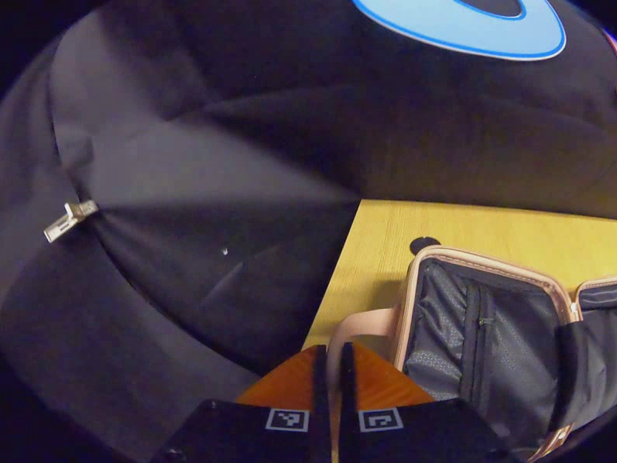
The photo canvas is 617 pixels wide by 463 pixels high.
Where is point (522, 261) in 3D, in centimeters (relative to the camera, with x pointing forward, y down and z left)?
(29.8, 5.7, -35.6)

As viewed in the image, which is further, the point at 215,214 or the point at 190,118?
the point at 215,214

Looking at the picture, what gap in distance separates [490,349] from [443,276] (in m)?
0.083

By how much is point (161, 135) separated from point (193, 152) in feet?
0.230

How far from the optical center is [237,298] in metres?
0.474

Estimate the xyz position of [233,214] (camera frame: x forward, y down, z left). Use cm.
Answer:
(43.1, -3.4, 13.6)

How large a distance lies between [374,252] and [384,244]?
0.026 metres

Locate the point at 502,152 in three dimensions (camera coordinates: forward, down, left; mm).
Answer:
(269, -136, -285)

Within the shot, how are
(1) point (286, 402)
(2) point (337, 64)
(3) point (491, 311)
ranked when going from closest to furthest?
(1) point (286, 402) < (3) point (491, 311) < (2) point (337, 64)

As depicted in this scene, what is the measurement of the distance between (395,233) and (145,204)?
43.8 centimetres

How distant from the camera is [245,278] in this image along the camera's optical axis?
1.590 ft

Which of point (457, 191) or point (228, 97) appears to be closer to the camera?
point (228, 97)

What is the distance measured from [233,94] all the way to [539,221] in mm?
618

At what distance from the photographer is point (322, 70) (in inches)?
9.65

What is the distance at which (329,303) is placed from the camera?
0.348 metres

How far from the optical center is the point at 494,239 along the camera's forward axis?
351 millimetres

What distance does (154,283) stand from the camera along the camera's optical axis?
366 millimetres

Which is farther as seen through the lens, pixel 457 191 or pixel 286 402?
pixel 457 191

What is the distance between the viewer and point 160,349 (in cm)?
35.4

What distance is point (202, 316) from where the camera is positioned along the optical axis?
0.425m

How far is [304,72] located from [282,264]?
0.409m

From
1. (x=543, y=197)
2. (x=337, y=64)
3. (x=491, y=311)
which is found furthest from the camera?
(x=543, y=197)

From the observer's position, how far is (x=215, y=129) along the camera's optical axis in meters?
0.353
